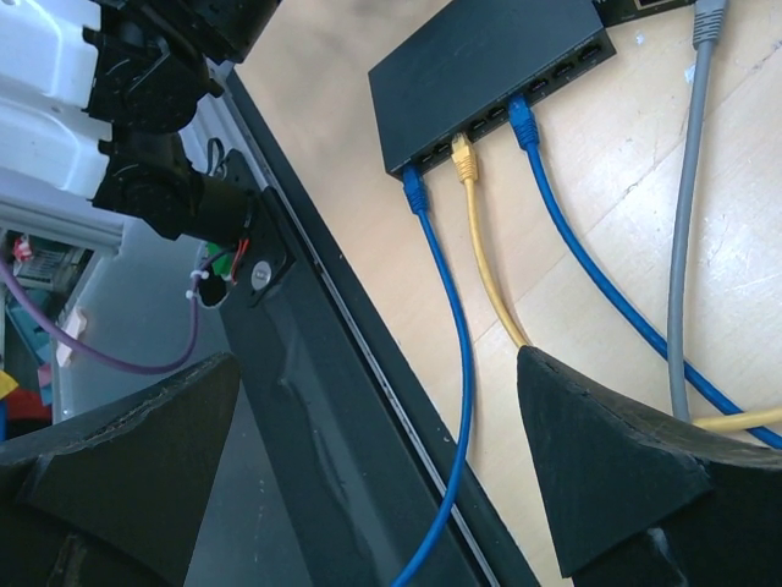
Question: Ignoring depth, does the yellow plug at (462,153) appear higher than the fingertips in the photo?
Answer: Yes.

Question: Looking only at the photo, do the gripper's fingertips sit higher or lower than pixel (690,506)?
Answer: Higher.

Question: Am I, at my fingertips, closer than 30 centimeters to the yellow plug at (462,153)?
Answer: Yes.

